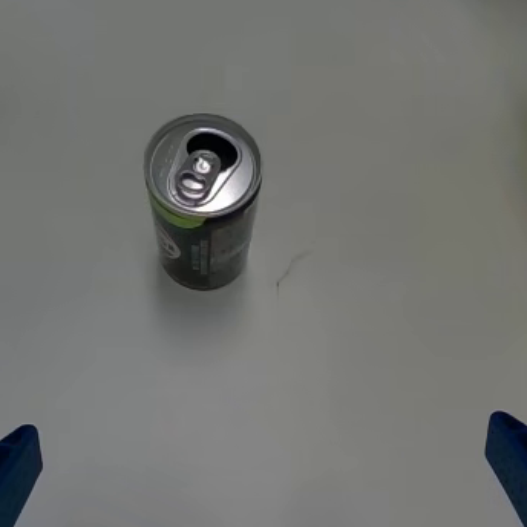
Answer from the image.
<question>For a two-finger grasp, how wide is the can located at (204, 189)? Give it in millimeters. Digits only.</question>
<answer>45</answer>
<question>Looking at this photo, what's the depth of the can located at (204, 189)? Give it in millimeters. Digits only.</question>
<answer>255</answer>
